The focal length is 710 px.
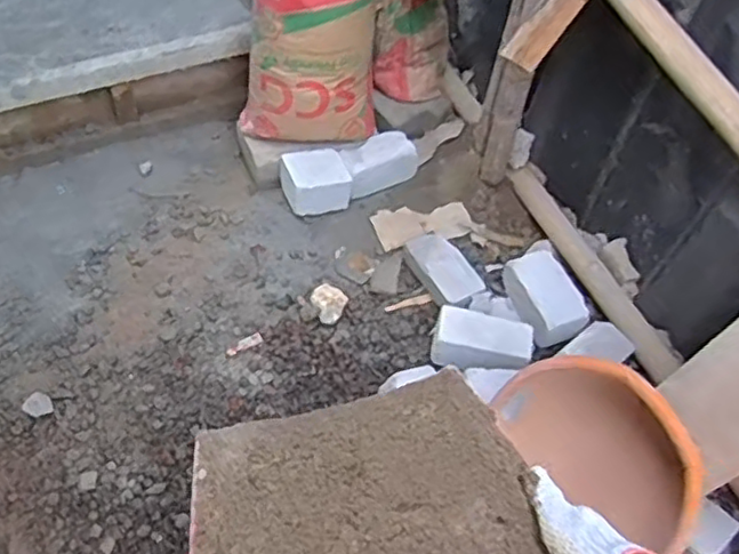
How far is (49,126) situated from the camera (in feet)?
5.890

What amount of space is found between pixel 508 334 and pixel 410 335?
215 mm

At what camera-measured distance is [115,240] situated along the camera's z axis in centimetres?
174.4

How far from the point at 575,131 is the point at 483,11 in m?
0.495

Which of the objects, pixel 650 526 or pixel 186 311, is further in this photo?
pixel 186 311

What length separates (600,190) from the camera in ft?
5.598

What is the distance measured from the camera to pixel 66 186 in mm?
1838

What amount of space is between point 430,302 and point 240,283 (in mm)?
451

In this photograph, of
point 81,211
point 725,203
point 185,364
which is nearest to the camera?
point 725,203

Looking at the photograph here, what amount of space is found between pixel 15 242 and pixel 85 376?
17.19 inches

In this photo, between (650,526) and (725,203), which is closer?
(650,526)

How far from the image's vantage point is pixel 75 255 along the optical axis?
170.4 centimetres

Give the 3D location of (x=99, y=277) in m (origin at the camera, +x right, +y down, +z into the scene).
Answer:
(-0.665, 0.000, 1.671)

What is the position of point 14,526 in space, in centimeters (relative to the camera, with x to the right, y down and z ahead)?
(-70.8, 49.5, 130.5)

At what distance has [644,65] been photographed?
146.5 cm

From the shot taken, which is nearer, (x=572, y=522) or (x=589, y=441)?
(x=572, y=522)

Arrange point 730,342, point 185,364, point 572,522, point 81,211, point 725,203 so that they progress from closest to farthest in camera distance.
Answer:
point 572,522, point 730,342, point 725,203, point 185,364, point 81,211

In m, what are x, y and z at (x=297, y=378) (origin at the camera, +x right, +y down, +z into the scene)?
(-0.167, 0.228, 1.563)

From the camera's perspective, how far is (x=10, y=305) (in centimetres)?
158.5

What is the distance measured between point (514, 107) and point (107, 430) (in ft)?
3.755

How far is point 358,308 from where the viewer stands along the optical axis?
1.670 m

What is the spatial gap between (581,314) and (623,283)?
0.158 meters

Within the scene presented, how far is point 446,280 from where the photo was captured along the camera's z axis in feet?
5.491
